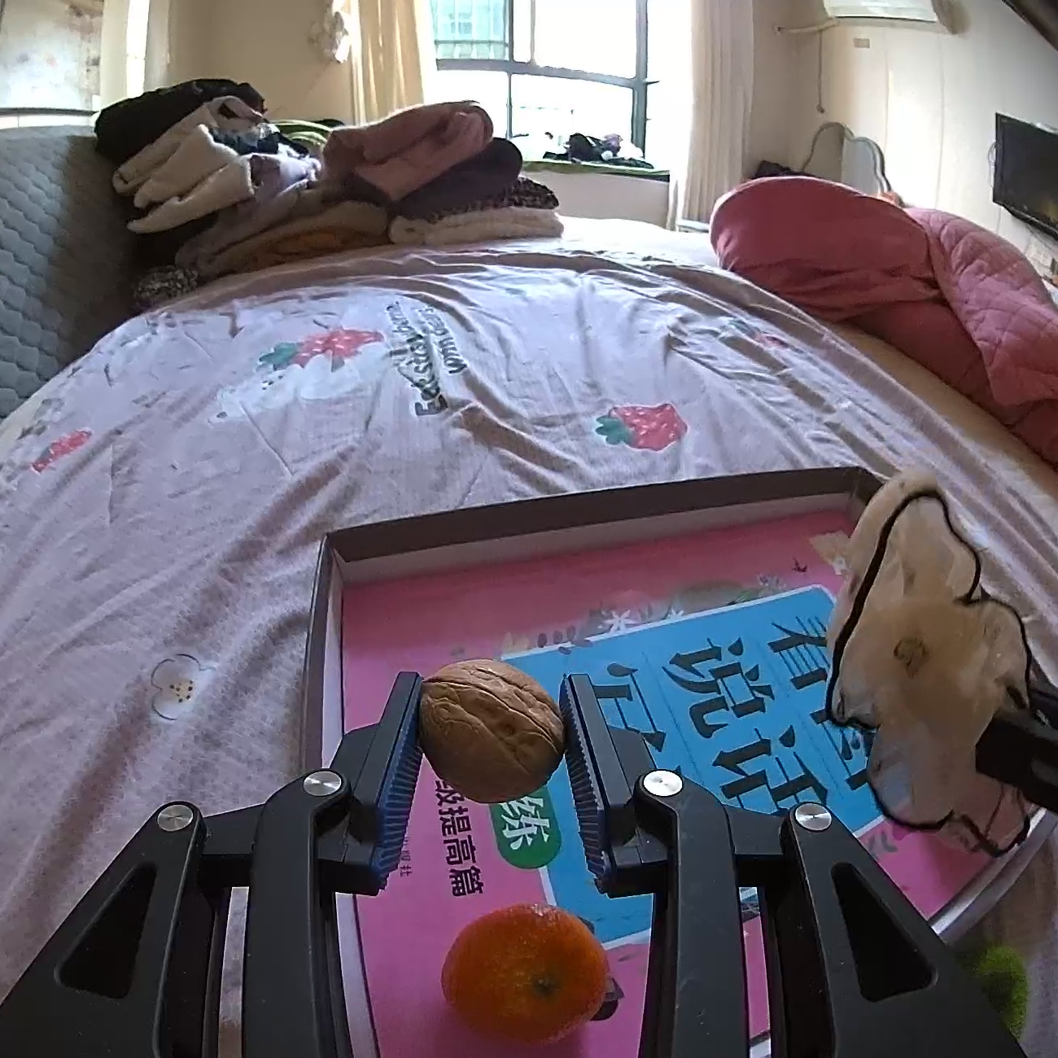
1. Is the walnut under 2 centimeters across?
no
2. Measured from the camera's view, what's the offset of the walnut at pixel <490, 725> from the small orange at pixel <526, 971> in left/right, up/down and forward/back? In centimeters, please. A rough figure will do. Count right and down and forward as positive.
-1, -6, 2
